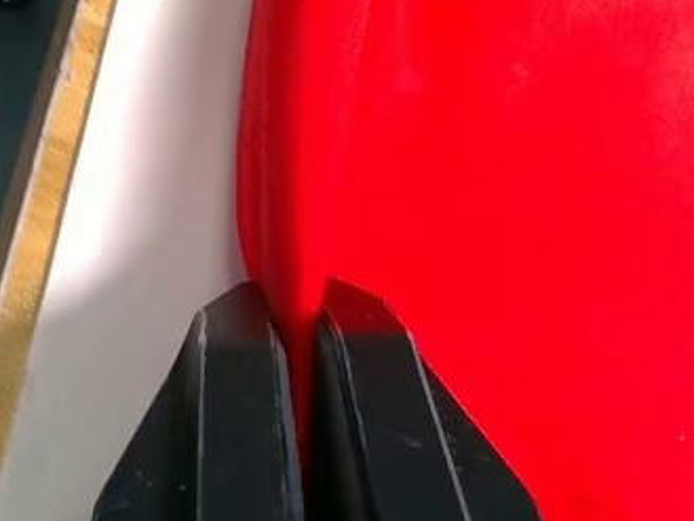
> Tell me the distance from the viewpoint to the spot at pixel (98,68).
10.4cm.
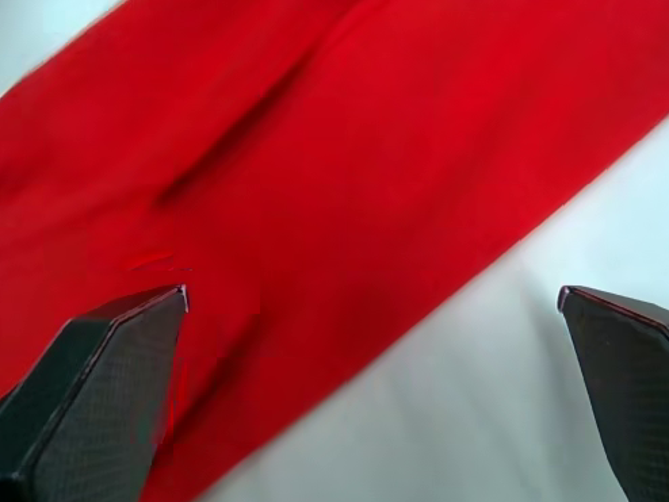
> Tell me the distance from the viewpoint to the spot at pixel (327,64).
14.9cm.
